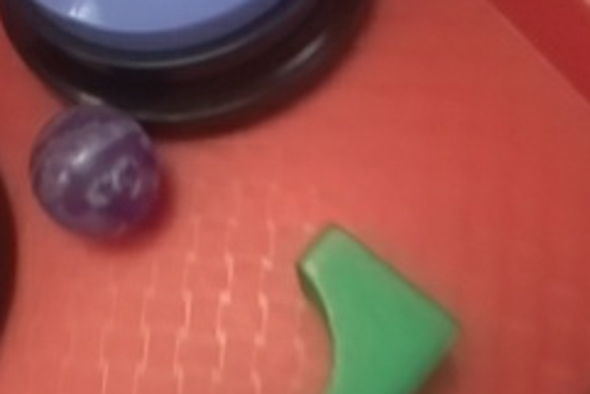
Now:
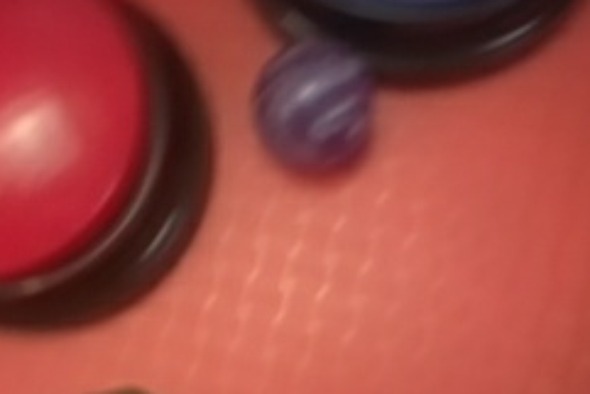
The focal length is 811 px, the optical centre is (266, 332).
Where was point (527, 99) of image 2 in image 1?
[327, 129]
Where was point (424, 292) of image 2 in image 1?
[249, 350]
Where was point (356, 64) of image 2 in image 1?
[122, 125]
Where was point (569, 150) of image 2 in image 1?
[378, 176]
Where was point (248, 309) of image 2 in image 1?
out of view
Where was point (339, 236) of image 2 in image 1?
[151, 304]
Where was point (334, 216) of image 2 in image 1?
[144, 284]
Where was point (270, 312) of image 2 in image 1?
out of view
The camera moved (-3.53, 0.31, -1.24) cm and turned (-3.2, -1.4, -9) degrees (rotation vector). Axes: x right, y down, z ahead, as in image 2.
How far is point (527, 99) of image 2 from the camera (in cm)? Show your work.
Same point in image 1: (327, 129)
Lens distortion: small
Corrected for the turn = (327, 129) rotated by (3.2, 1.4, 9) degrees = (383, 94)
Parallax in x = 383 − 527 = -144 px
Pixels from centre = 383 − 266 = 117 px
Depth = (focal length × move right − pixels from centre × move ahead) / parallax = (811 × (-3.53) − 117 × (-1.24)) / (-144) = (-2862.83 − (-145.08)) / (-144) = -2717.75 / (-144) = 18.9 cm
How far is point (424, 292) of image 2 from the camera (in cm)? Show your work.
Same point in image 1: (249, 350)
Lens distortion: small
Corrected for the turn = (249, 350) rotated by (3.2, 1.4, 9) degrees = (270, 304)
Parallax in x = 270 − 424 = -154 px
Pixels from centre = 270 − 266 = 4 px
Depth = (focal length × move right − pixels from centre × move ahead) / parallax = (811 × (-3.53) − 4 × (-1.24)) / (-154) = (-2862.83 − (-4.96)) / (-154) = -2857.87 / (-154) = 18.6 cm
